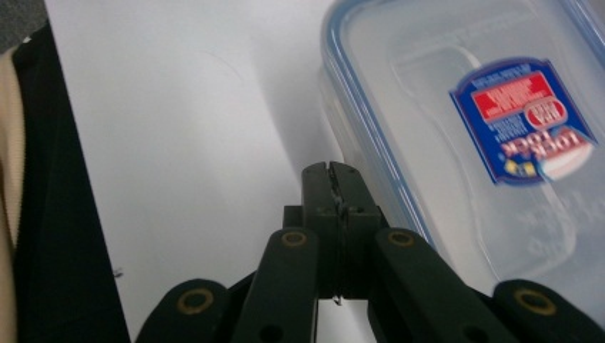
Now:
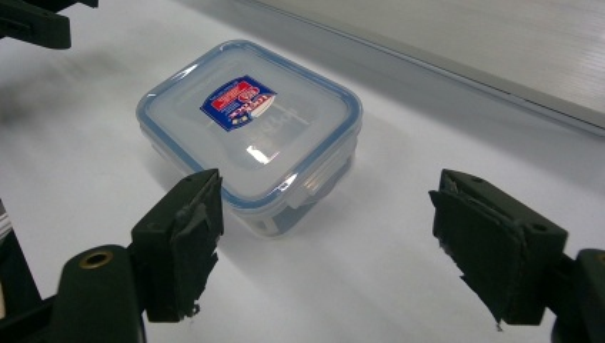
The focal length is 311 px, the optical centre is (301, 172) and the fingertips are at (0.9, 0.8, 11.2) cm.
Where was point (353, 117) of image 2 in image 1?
out of view
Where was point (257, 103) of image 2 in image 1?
[558, 146]
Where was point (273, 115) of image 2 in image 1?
[581, 190]
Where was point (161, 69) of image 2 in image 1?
out of view
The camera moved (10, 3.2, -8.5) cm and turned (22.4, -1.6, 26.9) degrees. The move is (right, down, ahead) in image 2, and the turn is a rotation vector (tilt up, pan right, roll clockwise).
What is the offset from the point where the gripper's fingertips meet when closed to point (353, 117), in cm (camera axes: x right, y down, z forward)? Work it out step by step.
In image 1: out of view, so can't triangulate
Depth: about 16.2 cm
Right of the camera = (x - centre x) * depth / focal length = (353 - 301) * 16.2 / 311 = 2.7 cm
Down from the camera = (y - centre y) * depth / focal length = (117 - 172) * 16.2 / 311 = -2.9 cm
Offset = (right, down, depth) - fingertips = (2.7, -2.9, 16.2) - (0.9, 0.8, 11.2) = (1.8, -3.7, 5.0) cm
Is that point where the fingertips would close? no
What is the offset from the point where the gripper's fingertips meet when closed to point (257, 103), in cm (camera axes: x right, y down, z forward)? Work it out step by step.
In image 1: (558, 146)
Lens distortion: small
With the camera's turn undone = (558, 146) rotated by (-22.4, 1.6, -26.9) degrees = (553, 148)
Shift in x = 553 - 257 = 296 px
Pixels from centre = 553 - 301 = 252 px
Depth = (focal length * move right - pixels from centre * move ahead) / shift = (311 * 10 - 252 * (-8.5)) / 296 = (3110 - (-2142)) / 296 = 5252 / 296 = 17.7 cm
Right of the camera = (x - centre x) * depth / focal length = (257 - 301) * 17.7 / 311 = -2.5 cm
Down from the camera = (y - centre y) * depth / focal length = (103 - 172) * 17.7 / 311 = -3.9 cm
Offset = (right, down, depth) - fingertips = (-2.5, -3.9, 17.7) - (0.9, 0.8, 11.2) = (-3.4, -4.7, 6.5) cm
Is that point where the fingertips would close? no
